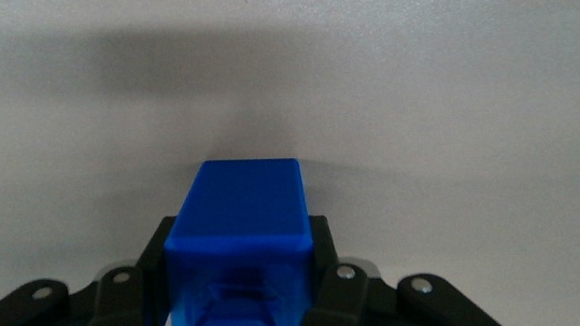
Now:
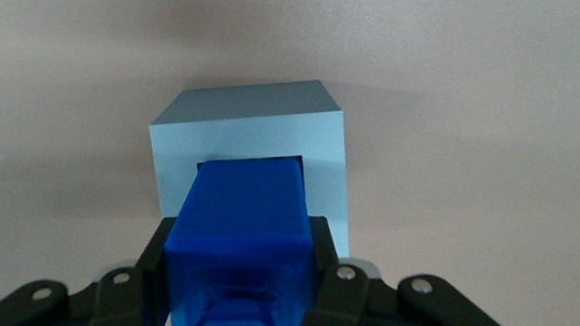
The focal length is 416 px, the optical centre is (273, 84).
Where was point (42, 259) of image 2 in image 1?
[466, 94]
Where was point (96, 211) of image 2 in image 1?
[557, 3]
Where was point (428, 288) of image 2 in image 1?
on the gripper
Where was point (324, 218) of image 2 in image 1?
on the gripper
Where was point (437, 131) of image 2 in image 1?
out of view
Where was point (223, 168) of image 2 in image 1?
moved
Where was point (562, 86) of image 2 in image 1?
out of view
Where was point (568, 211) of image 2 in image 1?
out of view
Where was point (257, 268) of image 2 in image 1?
moved
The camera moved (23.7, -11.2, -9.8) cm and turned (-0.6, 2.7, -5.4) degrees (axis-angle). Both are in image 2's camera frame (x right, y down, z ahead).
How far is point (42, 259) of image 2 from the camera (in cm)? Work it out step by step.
In image 1: (466, 94)
Lens distortion: small
With the camera's turn undone = (466, 94) rotated by (0.6, -2.7, 5.4) degrees = (441, 106)
Shift in x = 441 - 42 = 399 px
Pixels from centre = 441 - 273 = 168 px
Depth = (focal length * move right - pixels from centre * move ahead) / shift = (416 * 23.7 - 168 * (-9.8)) / 399 = (9859.2 - (-1646.4)) / 399 = 11505.6 / 399 = 28.8 cm
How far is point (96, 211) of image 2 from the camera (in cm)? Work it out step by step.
In image 1: (557, 3)
Lens distortion: small
With the camera's turn undone = (557, 3) rotated by (0.6, -2.7, 5.4) degrees = (536, 26)
Shift in x = 536 - 96 = 440 px
Pixels from centre = 536 - 273 = 263 px
Depth = (focal length * move right - pixels from centre * move ahead) / shift = (416 * 23.7 - 263 * (-9.8)) / 440 = (9859.2 - (-2577.4)) / 440 = 12436.6 / 440 = 28.3 cm
